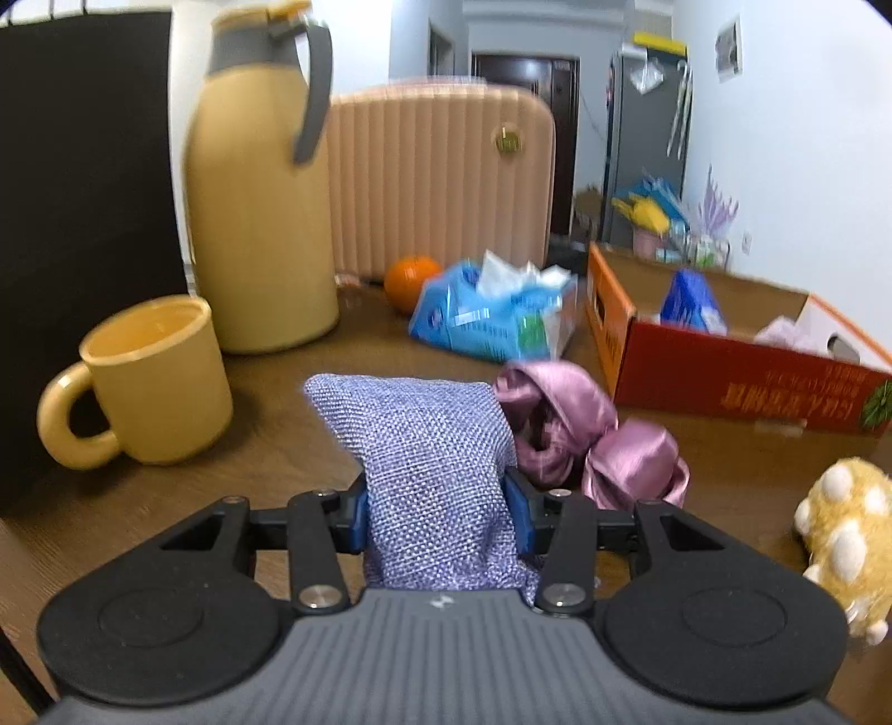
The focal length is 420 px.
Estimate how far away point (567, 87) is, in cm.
358.9
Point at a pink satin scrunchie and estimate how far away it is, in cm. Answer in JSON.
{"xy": [562, 419], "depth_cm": 20.1}
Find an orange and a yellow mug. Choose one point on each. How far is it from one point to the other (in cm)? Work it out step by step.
Orange: at (404, 280), depth ≈ 40.2 cm
Yellow mug: at (153, 363), depth ≈ 19.1 cm
Difference across the image ≈ 14.9 cm
Depth difference = 40.2 − 19.1 = 21.1 cm
Total distance = √(difference across the image² + depth difference²) = √(14.9² + 21.1²) = 25.8 cm
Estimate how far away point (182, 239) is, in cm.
31.4
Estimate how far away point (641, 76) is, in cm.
208.0
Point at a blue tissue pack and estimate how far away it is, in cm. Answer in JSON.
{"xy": [531, 323], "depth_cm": 32.2}
